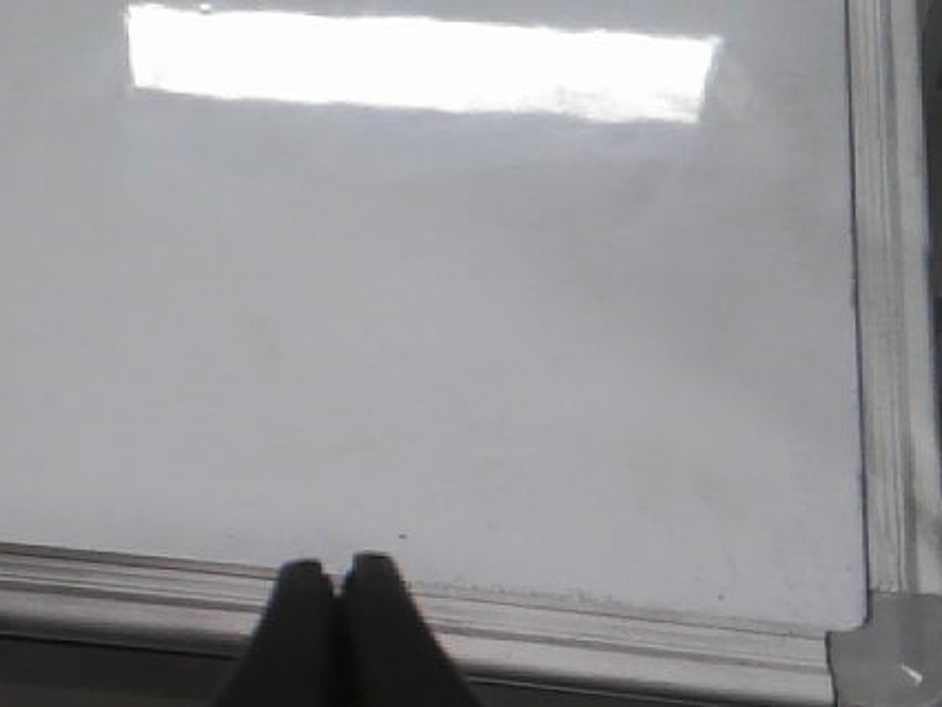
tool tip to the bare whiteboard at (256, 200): 19.3 centimeters
